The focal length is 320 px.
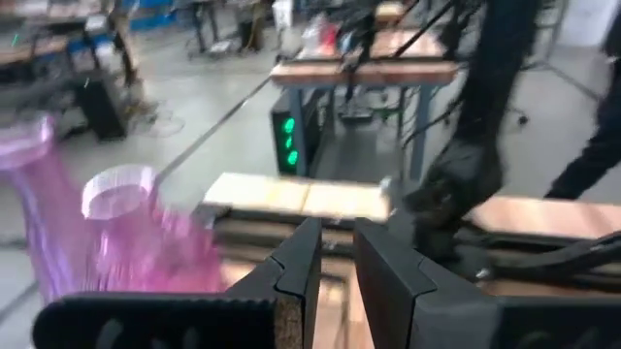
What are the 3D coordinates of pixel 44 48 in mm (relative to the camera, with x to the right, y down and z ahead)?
(-2287, -1094, 2652)

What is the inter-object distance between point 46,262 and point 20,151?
6.4cm

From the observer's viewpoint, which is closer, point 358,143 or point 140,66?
point 358,143

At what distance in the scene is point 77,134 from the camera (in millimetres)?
3098

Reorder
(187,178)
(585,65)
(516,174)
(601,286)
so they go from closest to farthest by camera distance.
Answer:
(601,286)
(516,174)
(187,178)
(585,65)

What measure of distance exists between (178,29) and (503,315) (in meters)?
6.559

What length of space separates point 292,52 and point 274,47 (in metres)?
4.567

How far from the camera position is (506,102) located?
306mm

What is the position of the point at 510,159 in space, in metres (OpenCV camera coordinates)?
(1.376, -0.123, 2.163)

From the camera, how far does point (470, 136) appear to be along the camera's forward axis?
330 mm

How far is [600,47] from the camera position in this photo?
3920mm

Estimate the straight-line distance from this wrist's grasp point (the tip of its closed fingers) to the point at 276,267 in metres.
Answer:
0.044

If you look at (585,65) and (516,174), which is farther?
(585,65)

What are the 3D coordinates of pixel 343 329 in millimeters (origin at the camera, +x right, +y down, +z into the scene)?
(21, 103, 212)

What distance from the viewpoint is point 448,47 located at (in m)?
1.470

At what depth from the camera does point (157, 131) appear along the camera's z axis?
120.07 inches

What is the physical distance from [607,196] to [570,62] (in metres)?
2.885

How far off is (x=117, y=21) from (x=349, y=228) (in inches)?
179.34

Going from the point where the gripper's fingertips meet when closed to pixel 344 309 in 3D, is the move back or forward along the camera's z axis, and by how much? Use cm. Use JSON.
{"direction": "forward", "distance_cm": 11.4}

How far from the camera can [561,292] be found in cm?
37.7

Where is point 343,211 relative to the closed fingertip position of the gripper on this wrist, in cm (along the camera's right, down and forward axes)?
(4.2, 4.0, 42.5)

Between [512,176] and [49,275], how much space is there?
231.6cm

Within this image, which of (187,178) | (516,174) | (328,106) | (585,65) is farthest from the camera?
(585,65)

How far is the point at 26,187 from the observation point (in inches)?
5.95

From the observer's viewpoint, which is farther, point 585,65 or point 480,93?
point 585,65

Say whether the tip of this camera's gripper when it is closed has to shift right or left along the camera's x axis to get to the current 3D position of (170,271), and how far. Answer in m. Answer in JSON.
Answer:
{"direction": "left", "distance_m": 0.074}

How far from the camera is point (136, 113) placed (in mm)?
3482
